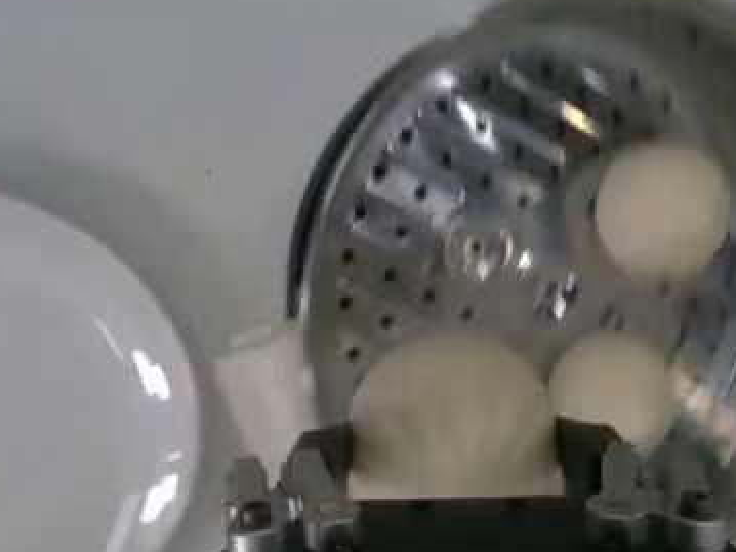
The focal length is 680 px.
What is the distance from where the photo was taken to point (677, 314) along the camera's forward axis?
0.387m

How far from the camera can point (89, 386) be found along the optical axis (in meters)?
0.484

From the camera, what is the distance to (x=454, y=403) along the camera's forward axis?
0.743ft

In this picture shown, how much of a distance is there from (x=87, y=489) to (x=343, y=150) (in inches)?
12.70

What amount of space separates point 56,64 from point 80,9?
0.126 ft

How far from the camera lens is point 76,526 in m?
0.495

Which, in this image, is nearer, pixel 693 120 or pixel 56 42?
pixel 693 120

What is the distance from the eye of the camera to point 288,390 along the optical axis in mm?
310

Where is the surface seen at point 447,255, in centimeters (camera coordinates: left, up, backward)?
(-4.4, 1.1, -36.3)

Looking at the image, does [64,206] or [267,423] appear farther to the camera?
[64,206]

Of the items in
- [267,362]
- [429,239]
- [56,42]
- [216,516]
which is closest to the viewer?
[267,362]

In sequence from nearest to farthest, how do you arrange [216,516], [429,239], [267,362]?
[267,362] → [429,239] → [216,516]

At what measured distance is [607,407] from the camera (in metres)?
0.342

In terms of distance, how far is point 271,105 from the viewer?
1.580 feet

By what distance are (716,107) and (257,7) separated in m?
0.302

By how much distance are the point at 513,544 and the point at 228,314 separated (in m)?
0.378

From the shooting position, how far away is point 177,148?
476 millimetres

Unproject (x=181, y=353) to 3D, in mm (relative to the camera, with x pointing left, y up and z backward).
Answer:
(124, -53, -470)

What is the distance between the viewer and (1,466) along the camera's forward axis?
48.4 centimetres

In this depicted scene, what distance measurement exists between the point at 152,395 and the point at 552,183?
1.002 feet

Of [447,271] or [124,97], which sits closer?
[447,271]

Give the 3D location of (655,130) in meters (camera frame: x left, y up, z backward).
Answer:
(-0.163, 0.083, -0.371)

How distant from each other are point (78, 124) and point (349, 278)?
23.0cm
